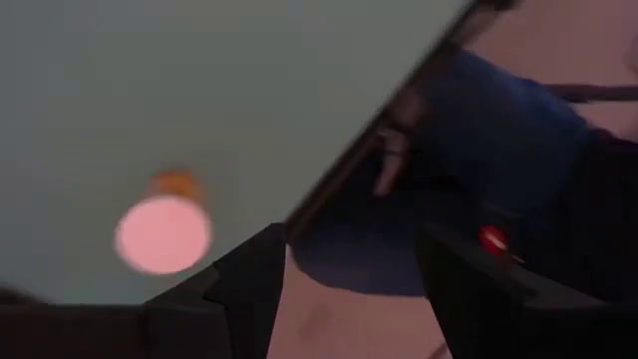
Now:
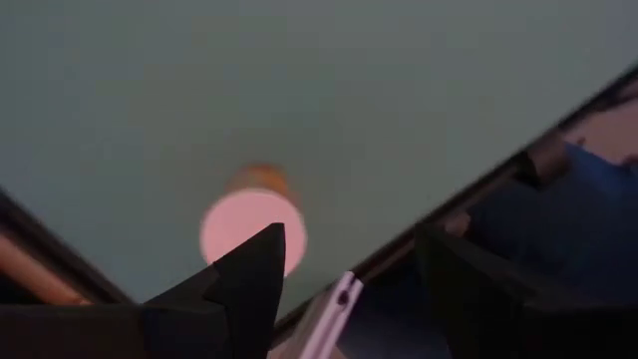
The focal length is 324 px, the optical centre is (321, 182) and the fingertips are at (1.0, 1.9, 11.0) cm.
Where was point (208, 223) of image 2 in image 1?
[126, 235]
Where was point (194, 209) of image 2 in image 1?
[107, 219]
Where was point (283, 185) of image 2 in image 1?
[192, 187]
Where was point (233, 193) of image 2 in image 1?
[145, 202]
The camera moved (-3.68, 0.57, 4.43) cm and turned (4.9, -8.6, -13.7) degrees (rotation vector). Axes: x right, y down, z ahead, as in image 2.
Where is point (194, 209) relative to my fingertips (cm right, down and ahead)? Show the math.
In image 1: (107, 219)
Lens distortion: too large to triangulate
Estimated depth: about 21.2 cm
Right of the camera = (x - centre x) * depth / focal length = (194 - 321) * 21.2 / 324 = -8.3 cm
Down from the camera = (y - centre y) * depth / focal length = (209 - 182) * 21.2 / 324 = 1.8 cm
From the fingertips = (right, down, depth) - fingertips = (-8.3, 1.8, 21.2) - (1.0, 1.9, 11.0) = (-9.3, -0.1, 10.2) cm
Is that point where the fingertips would close? no
